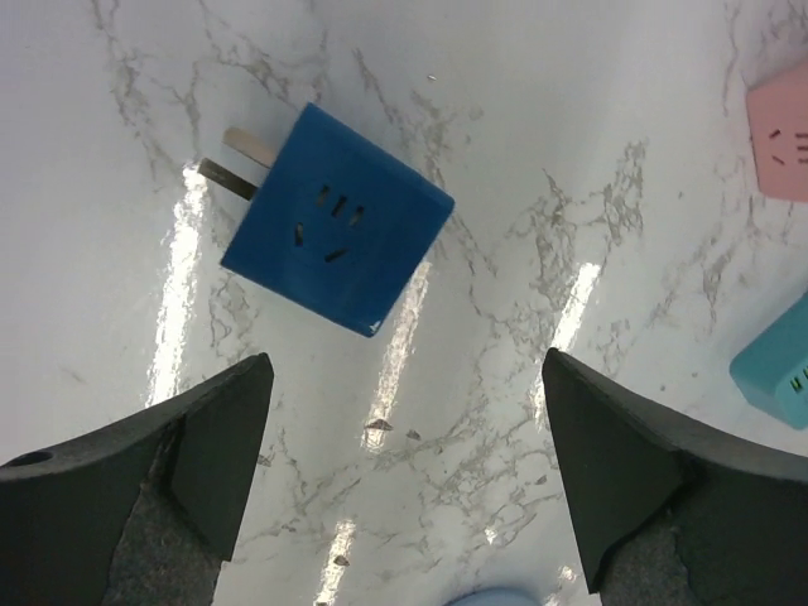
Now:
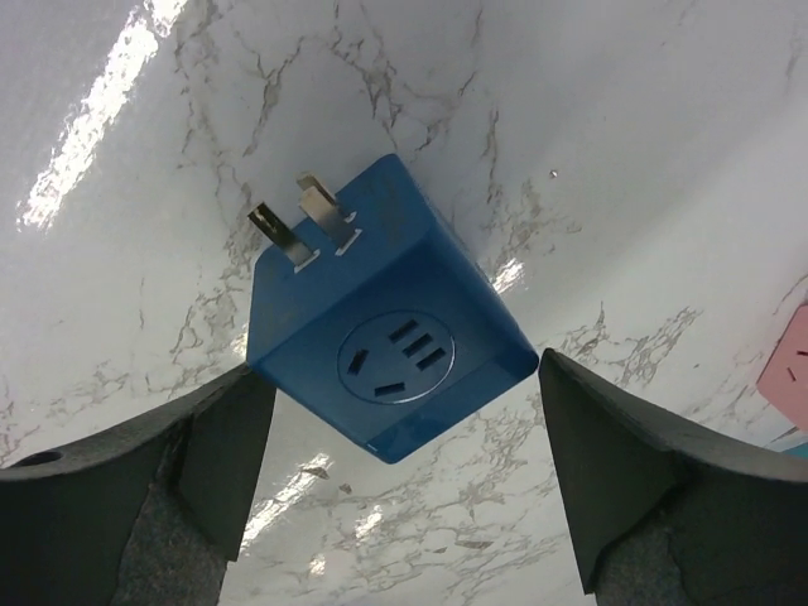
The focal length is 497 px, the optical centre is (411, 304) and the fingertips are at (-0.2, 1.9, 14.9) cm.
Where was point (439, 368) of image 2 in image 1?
[368, 224]
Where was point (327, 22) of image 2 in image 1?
[206, 44]
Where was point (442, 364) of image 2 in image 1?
[367, 219]
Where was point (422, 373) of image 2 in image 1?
[357, 231]
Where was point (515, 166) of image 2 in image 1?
[396, 84]
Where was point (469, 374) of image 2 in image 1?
[394, 226]
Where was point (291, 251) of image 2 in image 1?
[252, 197]
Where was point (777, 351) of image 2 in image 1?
[755, 149]
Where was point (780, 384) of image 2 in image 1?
[779, 176]
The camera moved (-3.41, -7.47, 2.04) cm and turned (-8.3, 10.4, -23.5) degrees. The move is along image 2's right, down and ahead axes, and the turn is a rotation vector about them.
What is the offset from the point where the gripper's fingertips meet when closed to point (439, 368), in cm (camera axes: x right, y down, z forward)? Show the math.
Same point in image 1: (368, 224)
Lens distortion: small
Corrected for the turn = (368, 224) rotated by (8.3, -10.4, 23.5) degrees = (327, 116)
Parallax in y = 116 - 368 = -252 px
Pixels from centre = 116 - 304 = -188 px
Depth = (focal length * move down - pixels from centre * move ahead) / parallax = (497 * (-7.47) - (-188) * 2.04) / (-252) = (-3712.59 - (-383.52)) / (-252) = -3329.07 / (-252) = 13.2 cm
Right of the camera = (x - centre x) * depth / focal length = (439 - 411) * 13.2 / 497 = 0.7 cm
Down from the camera = (y - centre y) * depth / focal length = (368 - 304) * 13.2 / 497 = 1.7 cm
From the fingertips = (right, down, depth) - fingertips = (0.7, 1.7, 13.2) - (-0.2, 1.9, 14.9) = (0.9, -0.2, -1.7) cm
Is that point where the fingertips would close? maybe
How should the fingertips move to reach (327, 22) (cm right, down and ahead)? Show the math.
Same point in image 1: (206, 44)
Lens distortion: small
Corrected for the turn = (206, 44) rotated by (8.3, -10.4, 23.5) degrees = (230, -177)
Parallax in y = -177 - 22 = -199 px
Pixels from centre = -177 - 304 = -481 px
Depth = (focal length * move down - pixels from centre * move ahead) / parallax = (497 * (-7.47) - (-481) * 2.04) / (-199) = (-3712.59 - (-981.24)) / (-199) = -2731.35 / (-199) = 13.7 cm
Right of the camera = (x - centre x) * depth / focal length = (327 - 411) * 13.7 / 497 = -2.3 cm
Down from the camera = (y - centre y) * depth / focal length = (22 - 304) * 13.7 / 497 = -7.8 cm
From the fingertips = (right, down, depth) - fingertips = (-2.3, -7.8, 13.7) - (-0.2, 1.9, 14.9) = (-2.1, -9.7, -1.2) cm
Is that point where the fingertips would close? no
